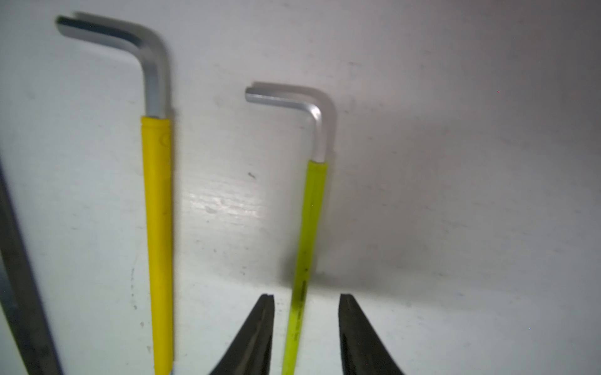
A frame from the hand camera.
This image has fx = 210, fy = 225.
Relative to the jaws and in their own frame, the yellow hex key at (x=128, y=37) is 6.1 cm left, 9.9 cm up and 2.5 cm forward.
